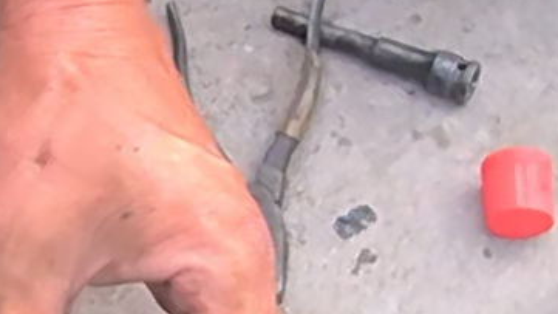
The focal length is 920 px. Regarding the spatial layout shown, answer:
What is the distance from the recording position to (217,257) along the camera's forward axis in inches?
9.06

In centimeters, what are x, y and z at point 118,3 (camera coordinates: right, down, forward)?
(-4.6, -4.4, 26.4)

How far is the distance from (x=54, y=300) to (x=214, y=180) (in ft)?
0.17

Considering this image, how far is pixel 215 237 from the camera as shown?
0.23m

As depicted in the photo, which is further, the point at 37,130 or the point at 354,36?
the point at 354,36

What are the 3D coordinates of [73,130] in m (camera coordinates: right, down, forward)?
(-0.053, -0.007, 0.239)

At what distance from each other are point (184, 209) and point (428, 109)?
0.958 ft

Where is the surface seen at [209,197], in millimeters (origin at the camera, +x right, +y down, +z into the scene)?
(-18, 10, 235)

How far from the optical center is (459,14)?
1.785 ft

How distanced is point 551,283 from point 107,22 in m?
0.28

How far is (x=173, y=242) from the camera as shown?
0.23 metres

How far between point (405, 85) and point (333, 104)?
4.2 cm

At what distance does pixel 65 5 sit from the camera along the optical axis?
0.835 ft

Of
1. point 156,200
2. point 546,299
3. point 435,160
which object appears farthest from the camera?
point 435,160

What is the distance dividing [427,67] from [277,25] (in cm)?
9.2

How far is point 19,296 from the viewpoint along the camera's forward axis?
0.23 metres

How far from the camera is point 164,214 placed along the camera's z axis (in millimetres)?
232

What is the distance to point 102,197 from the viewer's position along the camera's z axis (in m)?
0.23

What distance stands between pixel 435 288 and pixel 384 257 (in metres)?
0.03

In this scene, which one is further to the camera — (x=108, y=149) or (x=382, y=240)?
(x=382, y=240)

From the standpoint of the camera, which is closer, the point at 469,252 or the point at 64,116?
the point at 64,116

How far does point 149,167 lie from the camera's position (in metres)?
0.23

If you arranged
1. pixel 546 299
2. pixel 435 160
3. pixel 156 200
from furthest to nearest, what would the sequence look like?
1. pixel 435 160
2. pixel 546 299
3. pixel 156 200
